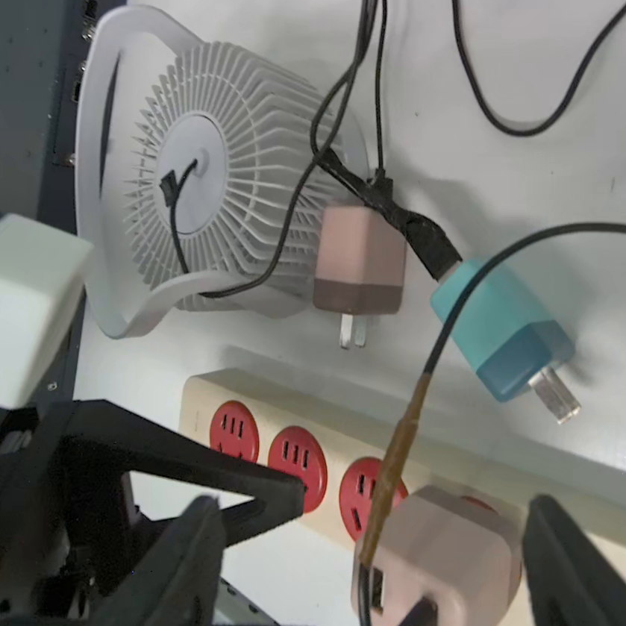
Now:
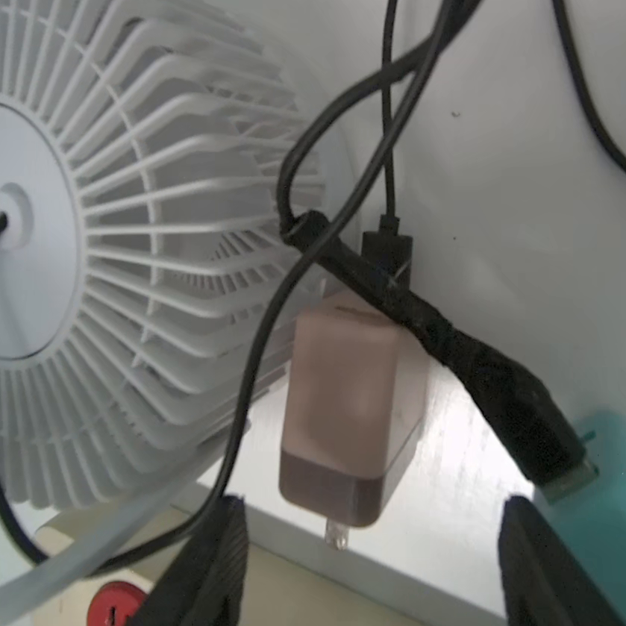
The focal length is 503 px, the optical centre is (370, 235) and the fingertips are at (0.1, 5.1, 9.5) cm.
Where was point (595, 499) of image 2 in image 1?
[457, 272]
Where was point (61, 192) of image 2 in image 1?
[221, 152]
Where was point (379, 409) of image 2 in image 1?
[363, 249]
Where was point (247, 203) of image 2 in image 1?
[298, 153]
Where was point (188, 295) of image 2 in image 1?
[269, 197]
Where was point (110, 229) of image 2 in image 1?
[238, 169]
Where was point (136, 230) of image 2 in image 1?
[249, 169]
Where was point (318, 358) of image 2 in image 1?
[333, 225]
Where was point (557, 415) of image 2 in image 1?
[446, 240]
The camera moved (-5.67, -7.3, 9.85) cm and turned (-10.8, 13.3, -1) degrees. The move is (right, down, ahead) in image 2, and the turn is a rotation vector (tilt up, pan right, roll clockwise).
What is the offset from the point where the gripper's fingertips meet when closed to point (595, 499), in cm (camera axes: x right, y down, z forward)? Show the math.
In image 1: (457, 272)
Lens distortion: small
With the camera's turn undone = (457, 272) rotated by (10.8, -13.3, 1) degrees = (339, 177)
Disparity in y = 177 - 499 = -322 px
Pixels from centre = 177 - 235 = -58 px
Depth = (focal length * move down - pixels from centre * move ahead) / disparity = (503 * (-7.3) - (-58) * 9.85) / (-322) = (-3671.9 - (-571.3)) / (-322) = -3100.6 / (-322) = 9.6 cm
Right of the camera: about 4.3 cm
Down from the camera: about 4.7 cm
Offset = (right, down, depth) - fingertips = (4.3, 4.7, 9.6) - (0.1, 5.1, 9.5) = (4.2, -0.4, 0.1) cm
Between the fingers? maybe
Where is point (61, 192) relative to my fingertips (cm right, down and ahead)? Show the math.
In image 1: (221, 152)
Lens distortion: small
With the camera's turn undone = (221, 152) rotated by (10.8, -13.3, 1) degrees = (71, 31)
Disparity in y = 31 - 192 = -161 px
Pixels from centre = 31 - 235 = -204 px
Depth = (focal length * move down - pixels from centre * move ahead) / disparity = (503 * (-7.3) - (-204) * 9.85) / (-161) = (-3671.9 - (-2009.4)) / (-161) = -1662.5 / (-161) = 10.3 cm
Right of the camera = (x - centre x) * depth / focal length = (61 - 370) * 10.3 / 503 = -6.3 cm
Down from the camera = (y - centre y) * depth / focal length = (192 - 235) * 10.3 / 503 = -0.9 cm
Offset = (right, down, depth) - fingertips = (-6.3, -0.9, 10.3) - (0.1, 5.1, 9.5) = (-6.4, -6.0, 0.8) cm
Between the fingers? no
